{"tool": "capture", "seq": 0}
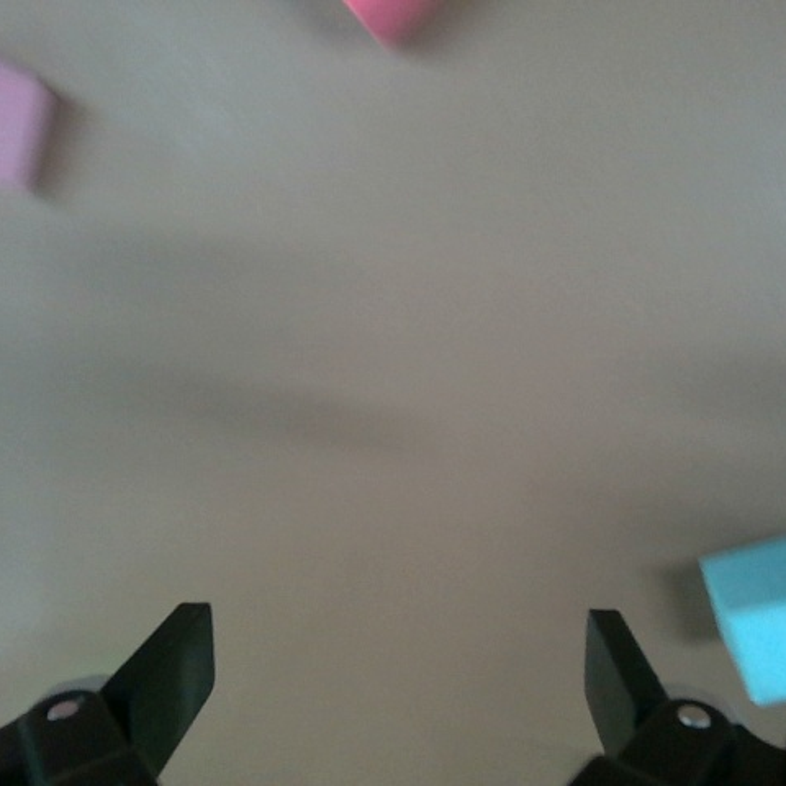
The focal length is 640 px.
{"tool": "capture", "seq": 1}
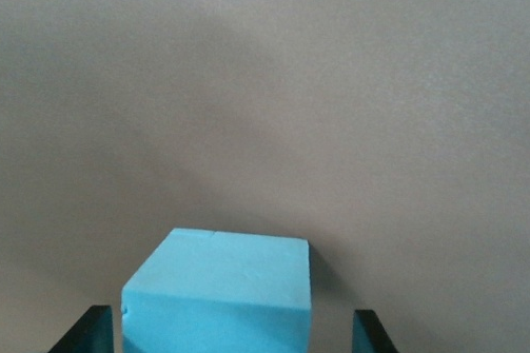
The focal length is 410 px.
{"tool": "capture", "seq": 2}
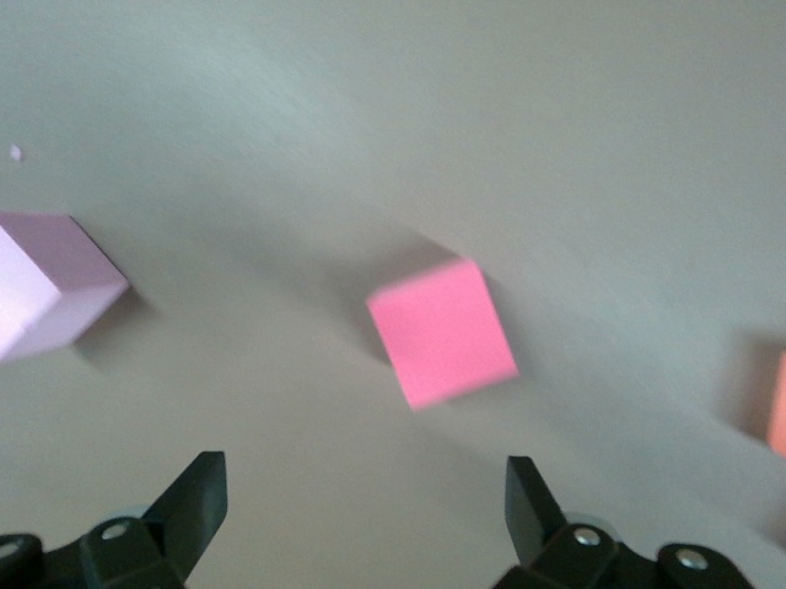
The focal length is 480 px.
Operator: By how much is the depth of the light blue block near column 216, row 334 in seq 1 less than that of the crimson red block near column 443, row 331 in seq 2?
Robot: 4.8 inches.
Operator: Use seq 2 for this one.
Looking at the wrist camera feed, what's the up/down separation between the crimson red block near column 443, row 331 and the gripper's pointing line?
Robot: Up 1.5 inches.
